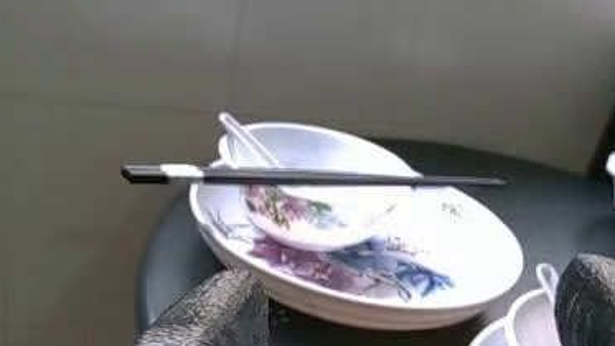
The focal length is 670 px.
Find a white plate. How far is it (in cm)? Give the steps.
Position in the image: (444, 259)
Opposite edges: (217, 256), (522, 260)
Size in pixels = √((522 - 217)² + (260 - 256)²) = 305 px
Physical size ≈ 19.2 cm
Distance = focal length · physical size / size in pixels = 670 · 19.2 / 305 = 42.2 cm
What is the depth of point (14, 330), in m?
0.661
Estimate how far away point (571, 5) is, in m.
0.779
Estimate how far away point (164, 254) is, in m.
0.413
